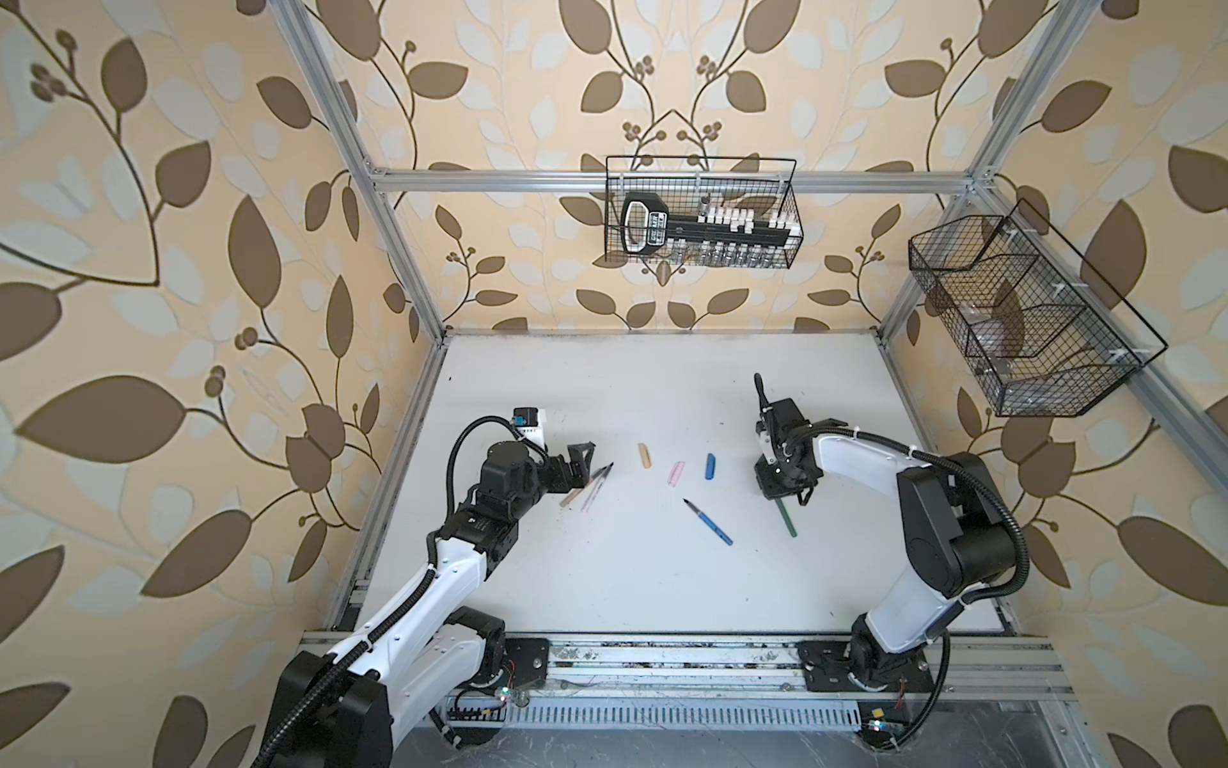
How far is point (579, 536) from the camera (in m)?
0.912
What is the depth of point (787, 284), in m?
1.142
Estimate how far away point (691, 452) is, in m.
1.004
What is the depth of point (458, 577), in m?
0.539
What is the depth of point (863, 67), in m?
0.793
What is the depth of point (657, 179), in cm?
90.8
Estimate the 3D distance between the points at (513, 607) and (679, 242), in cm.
72.0
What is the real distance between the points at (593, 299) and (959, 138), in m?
0.809
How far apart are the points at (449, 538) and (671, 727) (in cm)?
44.8
